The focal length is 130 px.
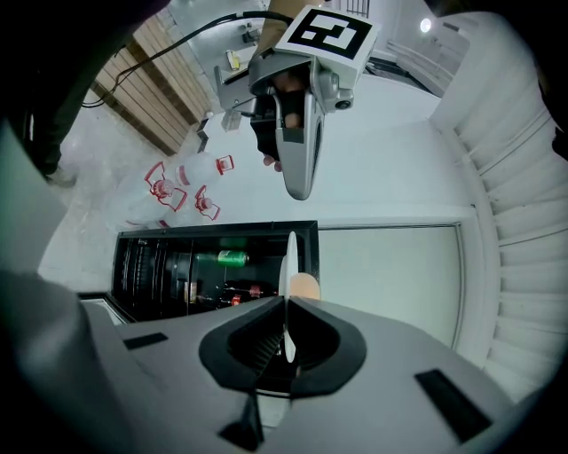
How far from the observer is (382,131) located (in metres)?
0.989

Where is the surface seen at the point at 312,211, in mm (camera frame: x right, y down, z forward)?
(181, -102, 882)

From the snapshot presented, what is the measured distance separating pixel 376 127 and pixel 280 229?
1531mm

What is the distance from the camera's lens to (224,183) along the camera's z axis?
1006 mm

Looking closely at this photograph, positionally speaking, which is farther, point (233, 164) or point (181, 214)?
point (233, 164)

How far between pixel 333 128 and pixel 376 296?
1.521m

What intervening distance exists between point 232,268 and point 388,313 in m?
1.224

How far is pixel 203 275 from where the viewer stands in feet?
1.949

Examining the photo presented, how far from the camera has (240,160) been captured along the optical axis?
106.2 centimetres

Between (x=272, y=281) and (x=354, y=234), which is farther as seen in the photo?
(x=354, y=234)

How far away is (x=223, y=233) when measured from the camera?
354mm

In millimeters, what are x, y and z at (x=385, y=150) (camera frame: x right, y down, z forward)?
(890, -682, 937)

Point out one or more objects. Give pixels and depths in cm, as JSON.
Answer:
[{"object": "green can", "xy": [233, 258], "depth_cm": 50.8}]

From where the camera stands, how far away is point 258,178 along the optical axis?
98.6cm

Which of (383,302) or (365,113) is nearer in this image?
(383,302)

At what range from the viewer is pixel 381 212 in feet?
2.674

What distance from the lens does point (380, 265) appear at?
898 millimetres

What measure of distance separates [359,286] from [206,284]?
102.6 cm
